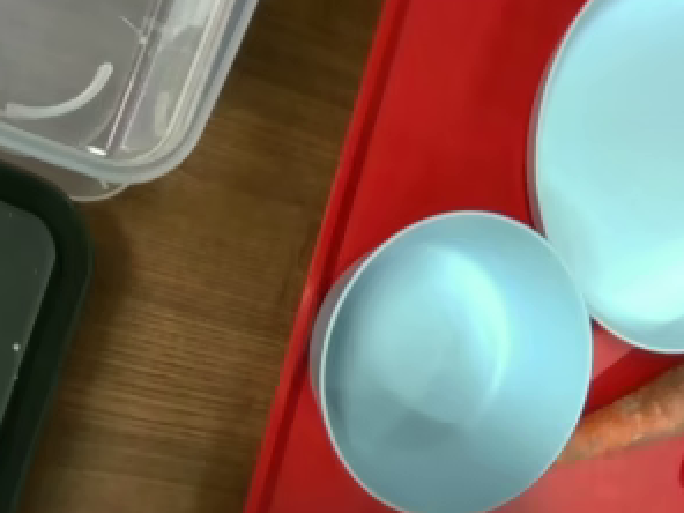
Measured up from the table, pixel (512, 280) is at 2.3 cm.
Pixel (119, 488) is 0.0 cm above the table.
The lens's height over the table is 29.2 cm.
